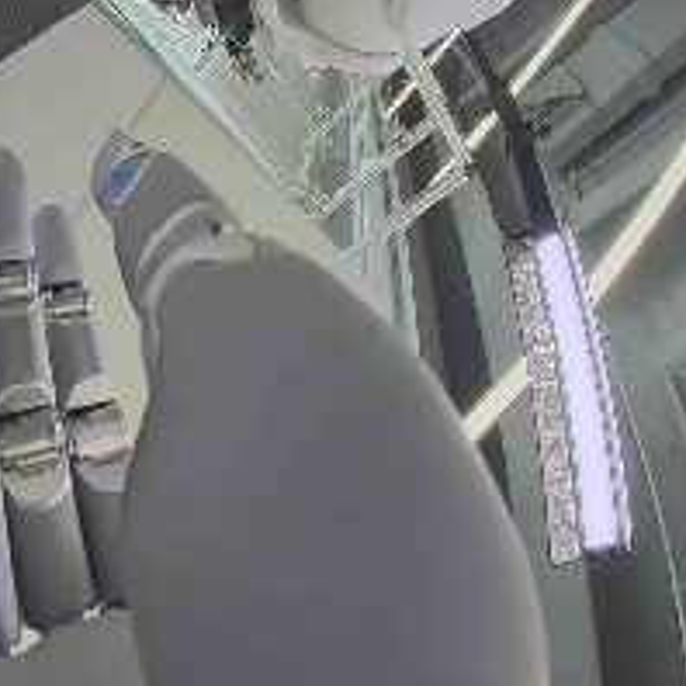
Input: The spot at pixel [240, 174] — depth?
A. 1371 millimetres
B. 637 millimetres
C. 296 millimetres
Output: A. 1371 millimetres
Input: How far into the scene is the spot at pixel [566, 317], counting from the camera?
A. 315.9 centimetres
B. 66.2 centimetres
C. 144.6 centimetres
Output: B. 66.2 centimetres
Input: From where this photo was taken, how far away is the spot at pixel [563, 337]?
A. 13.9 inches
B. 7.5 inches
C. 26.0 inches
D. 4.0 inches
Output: C. 26.0 inches
